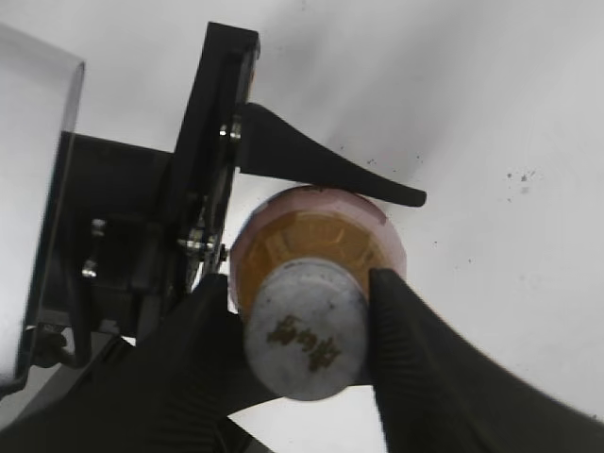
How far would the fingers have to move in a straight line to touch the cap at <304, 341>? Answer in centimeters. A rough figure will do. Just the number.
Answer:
2
